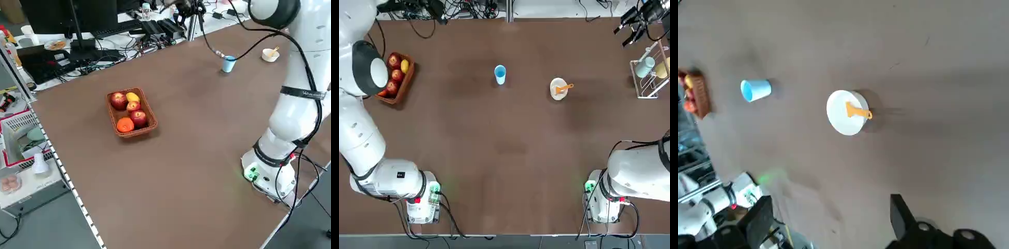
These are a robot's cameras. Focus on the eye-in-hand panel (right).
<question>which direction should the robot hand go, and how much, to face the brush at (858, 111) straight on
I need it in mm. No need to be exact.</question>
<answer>Right 43 mm, then up 50 mm.</answer>
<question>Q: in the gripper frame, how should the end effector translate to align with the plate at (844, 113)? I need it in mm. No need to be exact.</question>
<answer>Right 9 mm, then up 42 mm.</answer>
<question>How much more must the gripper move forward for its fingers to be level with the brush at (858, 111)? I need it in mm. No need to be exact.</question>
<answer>342 mm.</answer>
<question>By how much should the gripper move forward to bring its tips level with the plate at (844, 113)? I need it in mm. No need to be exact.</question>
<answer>394 mm.</answer>
